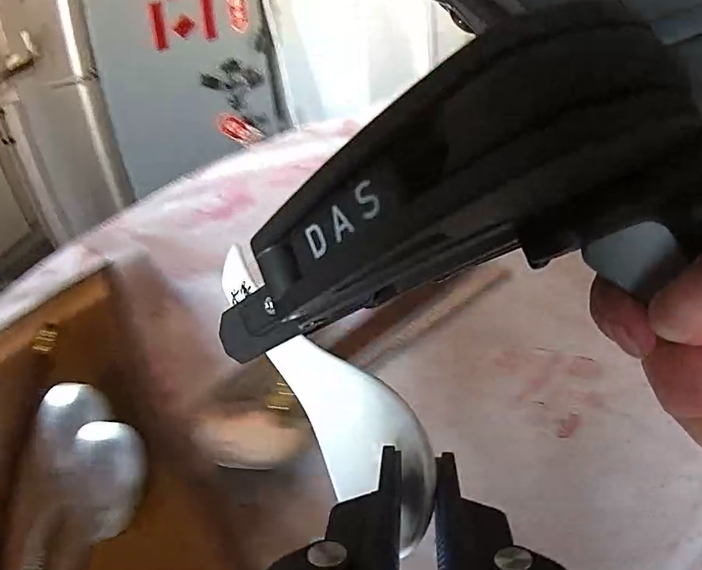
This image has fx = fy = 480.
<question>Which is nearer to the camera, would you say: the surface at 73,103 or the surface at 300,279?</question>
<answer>The surface at 300,279</answer>
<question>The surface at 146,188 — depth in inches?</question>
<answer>Around 33.1 inches</answer>
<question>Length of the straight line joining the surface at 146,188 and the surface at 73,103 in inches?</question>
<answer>Around 9.0 inches</answer>
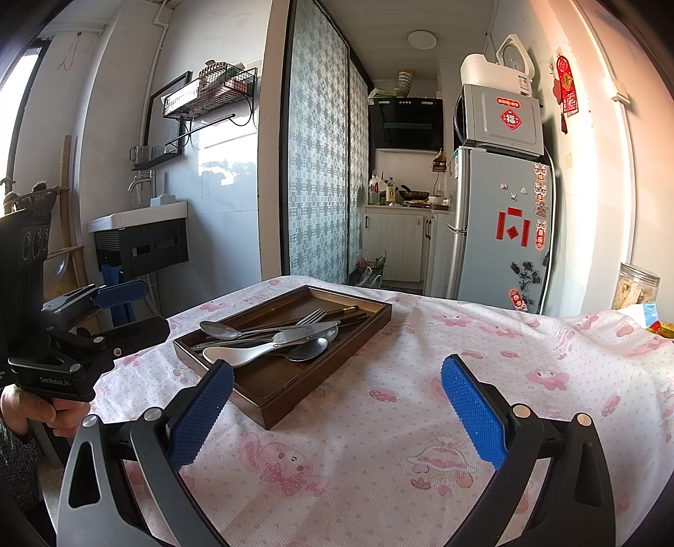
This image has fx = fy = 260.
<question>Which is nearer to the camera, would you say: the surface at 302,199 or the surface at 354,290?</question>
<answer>The surface at 354,290</answer>
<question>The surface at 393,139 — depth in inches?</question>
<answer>Around 89.9 inches</answer>
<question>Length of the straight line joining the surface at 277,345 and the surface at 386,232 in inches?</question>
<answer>Around 79.2 inches</answer>
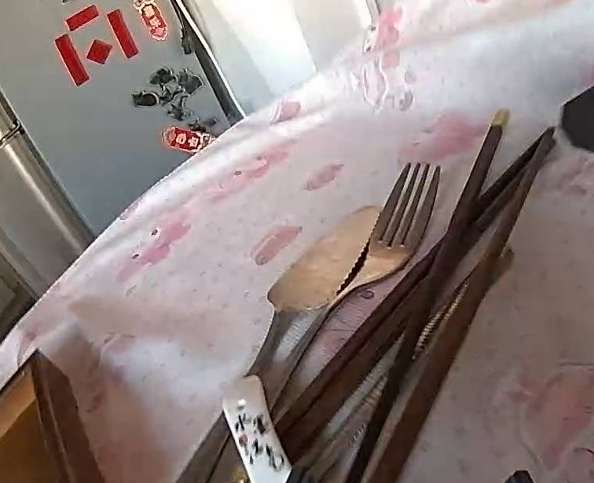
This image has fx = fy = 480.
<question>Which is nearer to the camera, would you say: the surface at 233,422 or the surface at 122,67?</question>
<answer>The surface at 233,422</answer>
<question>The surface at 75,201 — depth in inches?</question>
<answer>Around 30.9 inches</answer>
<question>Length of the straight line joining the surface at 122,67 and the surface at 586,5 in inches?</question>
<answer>Around 30.2 inches</answer>
